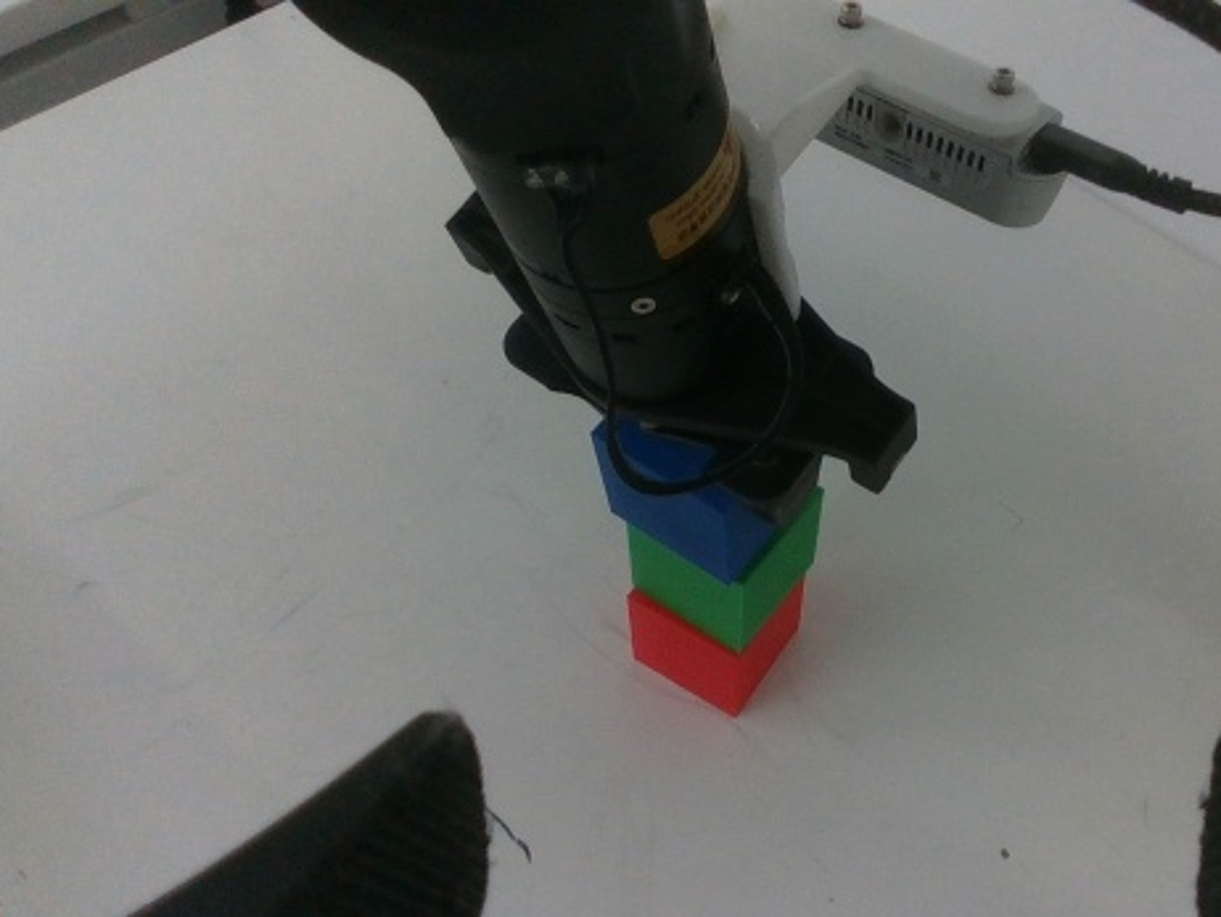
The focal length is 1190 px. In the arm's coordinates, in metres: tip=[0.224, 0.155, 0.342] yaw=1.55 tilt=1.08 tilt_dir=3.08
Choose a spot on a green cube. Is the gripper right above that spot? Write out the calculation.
Green cube: at (725, 609)
Going straight down, the gripper lands: below the picture
Gap right in the picture ≈ -0.012 m
Gap up in the picture ≈ 0.189 m
Picture right, in the arm's axes = (cos(yaw), sin(yaw)) = (cos(1.55), sin(1.55)) = (0.021, 1.000)
Picture up, in the arm's axes = (-sin(yaw), cos(yaw)) = (-1.000, 0.021)
Move = gap right · picture right + gap up · picture up = -0.012 · (0.021, 1.000) + 0.189 · (-1.000, 0.021) = (-0.189, -0.008) m
New position = tip + move = (0.224, 0.155) + (-0.189, -0.008) = (0.035, 0.147) m
Distance to move = √((-0.189)² + (-0.008)²) = 0.189 m
Lined up (within 0.02 m)? 0.189 ≥ 0.02, so no
